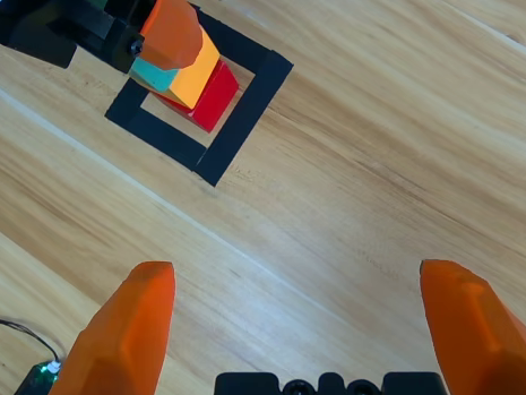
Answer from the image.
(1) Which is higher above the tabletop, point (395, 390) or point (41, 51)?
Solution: Point (395, 390)
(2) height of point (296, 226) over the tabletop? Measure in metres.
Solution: Approx. 0.000m
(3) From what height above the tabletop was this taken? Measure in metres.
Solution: Approx. 0.306m
